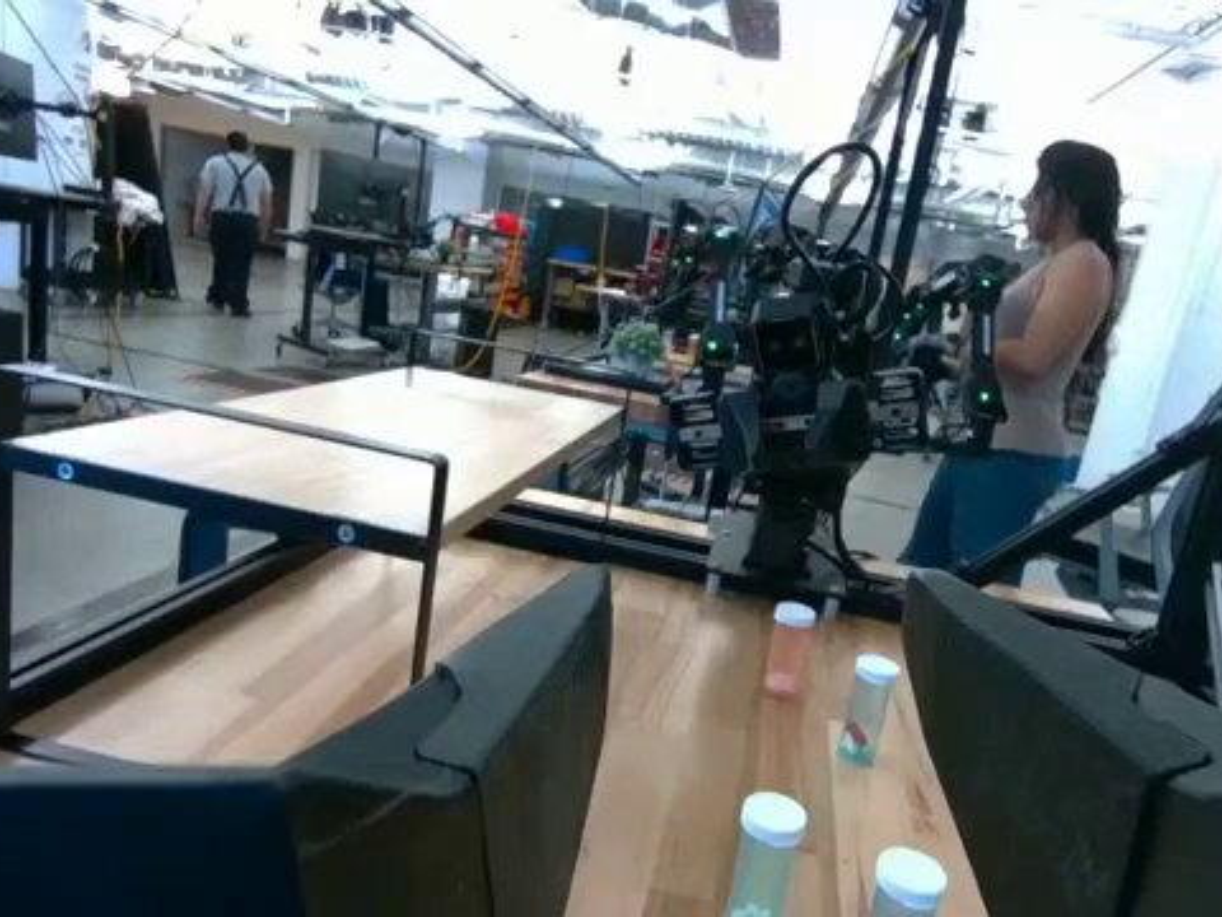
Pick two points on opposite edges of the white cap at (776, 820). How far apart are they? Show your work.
Real span ~ 2.6 cm
Opposite edges: (742, 820), (805, 820)
Span in the image = 805 - 742 = 63 px
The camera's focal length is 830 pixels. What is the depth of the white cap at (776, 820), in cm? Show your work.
Depth = focal length * real span / span in the image = 830 * 2.6 / 63 = 34.3 cm
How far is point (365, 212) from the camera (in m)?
4.30
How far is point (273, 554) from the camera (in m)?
0.61
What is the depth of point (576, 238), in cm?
418.7
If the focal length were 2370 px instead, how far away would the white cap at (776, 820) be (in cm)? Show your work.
Depth = focal length * real span / span in the image = 2370 * 2.6 / 63 = 97.8 cm
